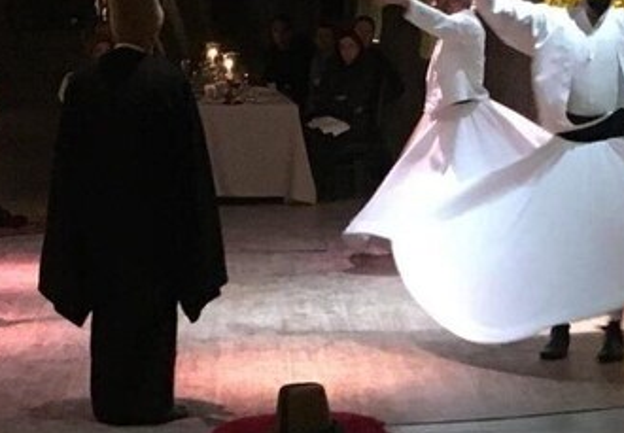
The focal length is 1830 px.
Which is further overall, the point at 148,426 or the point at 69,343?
the point at 69,343

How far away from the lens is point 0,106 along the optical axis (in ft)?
64.1

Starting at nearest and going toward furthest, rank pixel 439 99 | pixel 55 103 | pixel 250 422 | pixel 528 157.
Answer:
1. pixel 250 422
2. pixel 528 157
3. pixel 439 99
4. pixel 55 103

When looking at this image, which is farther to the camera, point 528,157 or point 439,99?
point 439,99

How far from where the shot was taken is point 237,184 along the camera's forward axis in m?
12.3

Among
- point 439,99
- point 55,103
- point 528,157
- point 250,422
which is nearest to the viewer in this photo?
point 250,422

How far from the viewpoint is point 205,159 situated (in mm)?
6503

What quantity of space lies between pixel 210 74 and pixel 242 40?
9475 mm

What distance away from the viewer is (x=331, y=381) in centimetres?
708

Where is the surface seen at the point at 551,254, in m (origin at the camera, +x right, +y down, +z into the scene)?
(0.95, 0.15, 7.27)

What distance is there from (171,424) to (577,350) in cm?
190

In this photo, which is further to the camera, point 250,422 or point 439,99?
point 439,99

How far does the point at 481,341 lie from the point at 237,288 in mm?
2181

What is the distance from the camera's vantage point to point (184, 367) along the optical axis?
741 cm

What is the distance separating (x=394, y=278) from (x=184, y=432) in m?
3.10

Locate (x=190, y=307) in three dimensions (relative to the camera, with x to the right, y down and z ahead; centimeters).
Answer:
(-43, 32, 655)

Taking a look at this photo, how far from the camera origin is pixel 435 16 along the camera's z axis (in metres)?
8.60

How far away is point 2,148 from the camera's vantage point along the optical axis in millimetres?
16385

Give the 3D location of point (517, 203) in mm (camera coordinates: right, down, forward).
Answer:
(840, -52, 7491)

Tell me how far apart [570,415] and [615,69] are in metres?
1.65

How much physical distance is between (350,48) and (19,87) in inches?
337

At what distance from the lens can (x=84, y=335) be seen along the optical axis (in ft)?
26.4

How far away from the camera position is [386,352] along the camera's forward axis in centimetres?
757
